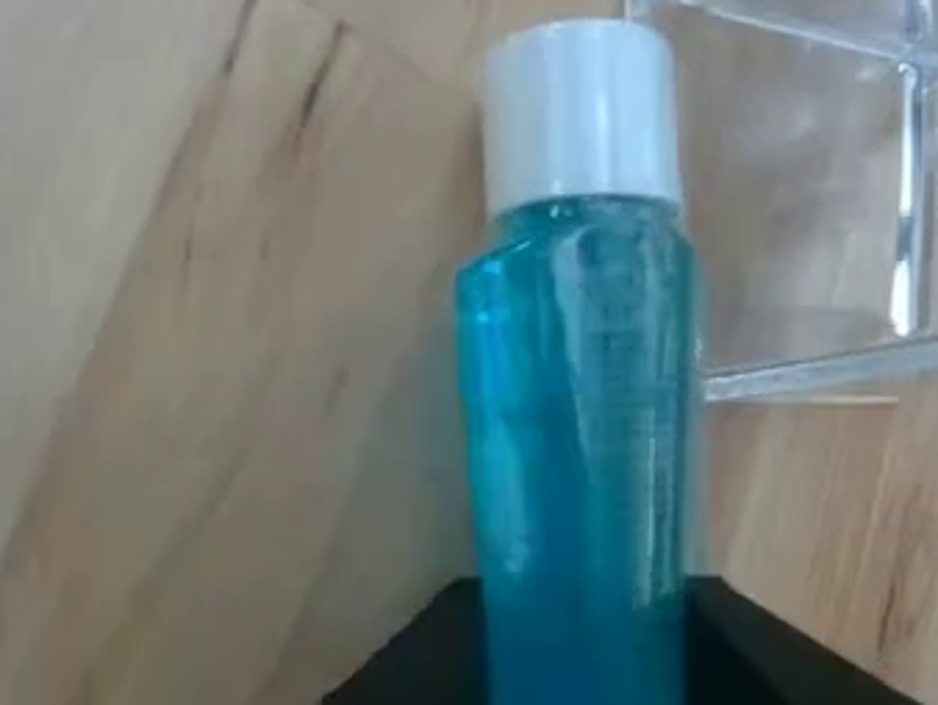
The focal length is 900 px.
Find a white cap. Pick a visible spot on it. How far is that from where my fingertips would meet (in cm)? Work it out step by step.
Where the fingertips would meet: at (588, 615), depth ≈ 11.0 cm
White cap: at (575, 92), depth ≈ 9.1 cm
Forward = object depth - fingertip depth = 9.1 - 11.0 = -1.9 cm
Right of the fingertips ≈ -0.3 cm
Down from the fingertips ≈ -5.6 cm
Straight-line distance = √(forward² + right² + down²) = √((-1.9)² + (-0.3)² + (-5.6)²) = 5.9 cm
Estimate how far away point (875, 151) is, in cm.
13.6
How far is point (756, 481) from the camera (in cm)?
12.4
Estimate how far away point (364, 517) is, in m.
0.099
